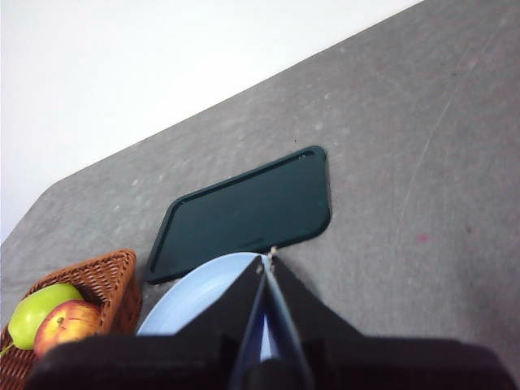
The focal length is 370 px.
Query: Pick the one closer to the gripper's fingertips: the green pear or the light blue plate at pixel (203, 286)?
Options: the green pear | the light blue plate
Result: the light blue plate
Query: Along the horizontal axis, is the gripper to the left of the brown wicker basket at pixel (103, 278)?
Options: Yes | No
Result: No
